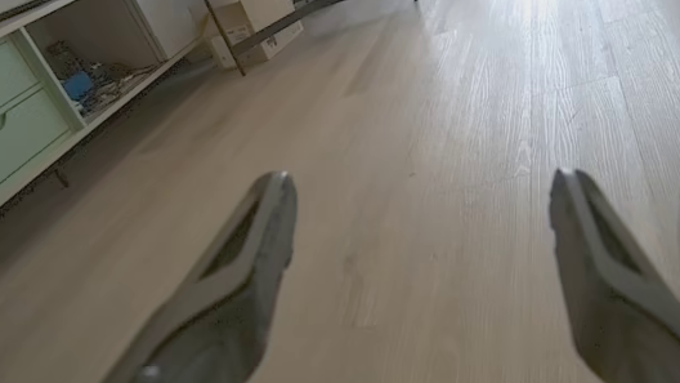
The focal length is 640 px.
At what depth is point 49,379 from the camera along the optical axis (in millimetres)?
1226

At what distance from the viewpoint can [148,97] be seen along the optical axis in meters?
2.77

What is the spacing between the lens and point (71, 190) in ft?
6.99

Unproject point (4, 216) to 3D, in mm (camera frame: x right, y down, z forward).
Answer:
(-1033, 65, 2170)

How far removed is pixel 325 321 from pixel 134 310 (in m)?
0.47

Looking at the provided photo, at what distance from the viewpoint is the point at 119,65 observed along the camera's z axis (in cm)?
241.5

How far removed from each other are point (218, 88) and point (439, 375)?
1.86 metres

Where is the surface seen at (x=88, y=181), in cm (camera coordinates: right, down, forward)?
(-77.6, -4.0, 213.5)

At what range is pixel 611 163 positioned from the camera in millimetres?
1008

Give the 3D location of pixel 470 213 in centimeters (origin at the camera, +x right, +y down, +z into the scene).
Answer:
(21.5, 3.7, 106.5)

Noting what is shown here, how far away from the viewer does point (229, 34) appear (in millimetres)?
2453

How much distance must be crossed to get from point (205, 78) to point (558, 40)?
1591 millimetres

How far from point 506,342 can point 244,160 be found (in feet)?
3.48

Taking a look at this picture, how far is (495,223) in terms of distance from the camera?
1.02 meters

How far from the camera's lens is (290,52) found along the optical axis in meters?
2.50

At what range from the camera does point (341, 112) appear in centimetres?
171.7
